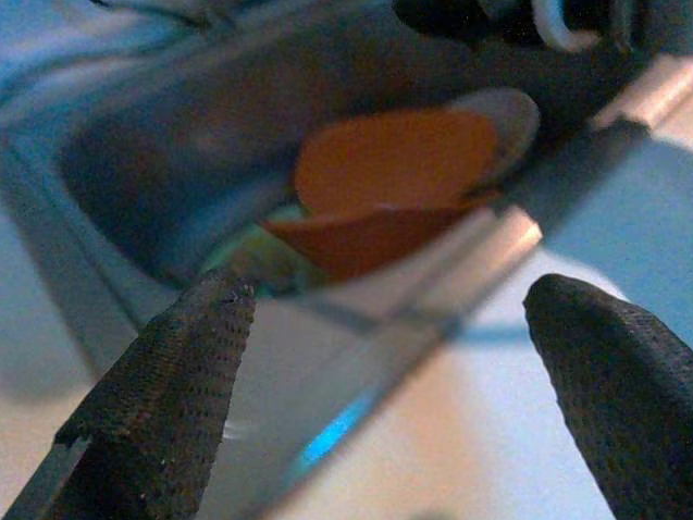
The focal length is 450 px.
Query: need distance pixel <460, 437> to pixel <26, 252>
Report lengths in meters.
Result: Approximately 0.247m.
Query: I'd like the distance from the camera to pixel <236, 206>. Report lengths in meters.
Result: It's roughly 0.509m from the lens.
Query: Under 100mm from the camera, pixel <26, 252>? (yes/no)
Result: no
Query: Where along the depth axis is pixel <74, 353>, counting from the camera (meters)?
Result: I'd say 0.188m.
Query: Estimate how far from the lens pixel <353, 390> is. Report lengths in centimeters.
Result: Depth: 15.0cm.
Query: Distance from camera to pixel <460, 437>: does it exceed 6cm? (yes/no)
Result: yes
